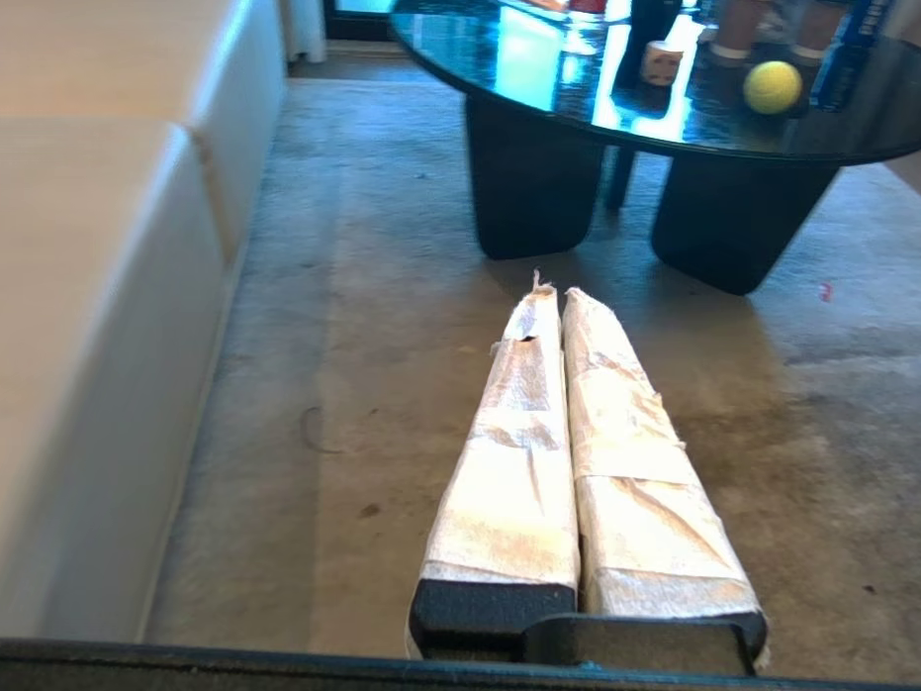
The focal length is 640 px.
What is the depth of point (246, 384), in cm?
102.0
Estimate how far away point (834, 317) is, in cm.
128.6
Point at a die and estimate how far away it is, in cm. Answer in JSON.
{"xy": [661, 63], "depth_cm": 89.5}
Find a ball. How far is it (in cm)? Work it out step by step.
Location: (774, 85)
Edge pixels: (768, 61), (777, 114)
Size in the image = sqrt((777 - 768)**2 + (114 - 61)**2) = 54 px
True size ~ 6.9 cm
Distance from the camera = focal length * true size / size in the image = 640 * 6.9 / 54 = 81.8 cm
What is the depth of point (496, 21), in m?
1.08
